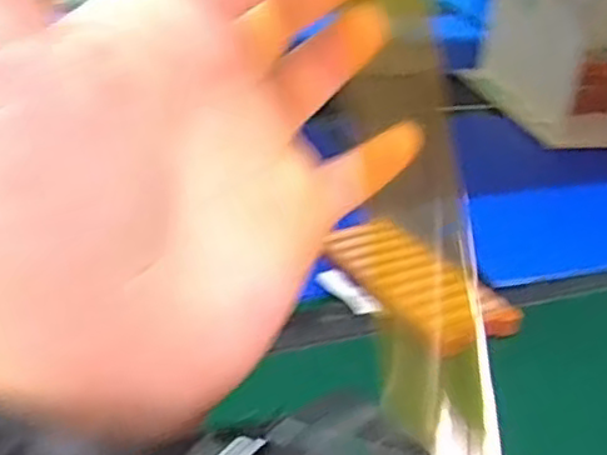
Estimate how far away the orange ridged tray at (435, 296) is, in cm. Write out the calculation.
Edges: (343, 228), (500, 337)
True span: about 14.4 cm
Span in the image = sqrt((500 - 343)^2 + (337 - 228)^2) = 191 px
Focal length: about 790 px
Distance from the camera = focal length * true span / span in the image = 790 * 14.4 / 191 = 59.6 cm
